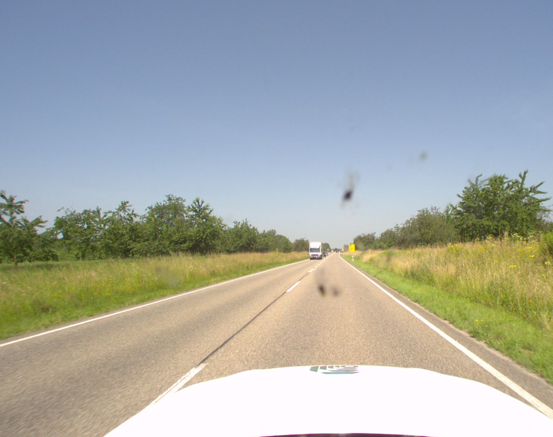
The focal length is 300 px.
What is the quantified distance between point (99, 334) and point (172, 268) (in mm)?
10422

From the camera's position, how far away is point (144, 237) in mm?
39541

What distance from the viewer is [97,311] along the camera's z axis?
8.84m

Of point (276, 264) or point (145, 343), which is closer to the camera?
point (145, 343)

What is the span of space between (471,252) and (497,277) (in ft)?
19.1

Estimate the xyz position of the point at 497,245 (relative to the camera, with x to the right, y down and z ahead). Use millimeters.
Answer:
(9118, 1030, 10815)

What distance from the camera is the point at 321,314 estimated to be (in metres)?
7.08

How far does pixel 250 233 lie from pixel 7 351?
2297 inches

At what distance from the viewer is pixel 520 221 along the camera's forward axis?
21948mm

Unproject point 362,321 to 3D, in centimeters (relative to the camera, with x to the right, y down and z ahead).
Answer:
(192, 224, 617)

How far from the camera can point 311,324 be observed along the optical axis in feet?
20.0

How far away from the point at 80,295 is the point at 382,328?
10.4 metres

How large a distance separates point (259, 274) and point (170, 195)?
1533 inches

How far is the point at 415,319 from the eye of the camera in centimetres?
604

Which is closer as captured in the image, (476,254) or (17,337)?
(17,337)

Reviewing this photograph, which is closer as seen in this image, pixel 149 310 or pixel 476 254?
pixel 149 310

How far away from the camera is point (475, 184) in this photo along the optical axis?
2558 centimetres

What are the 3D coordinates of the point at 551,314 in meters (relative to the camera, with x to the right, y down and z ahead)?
(5.88, 1.99, 5.24)

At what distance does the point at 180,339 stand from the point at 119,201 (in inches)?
1479

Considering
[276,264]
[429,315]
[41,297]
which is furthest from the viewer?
[276,264]

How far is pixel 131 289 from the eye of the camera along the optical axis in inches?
521

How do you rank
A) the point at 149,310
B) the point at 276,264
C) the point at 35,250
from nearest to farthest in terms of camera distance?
the point at 149,310 → the point at 35,250 → the point at 276,264

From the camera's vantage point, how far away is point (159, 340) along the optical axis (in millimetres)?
5609
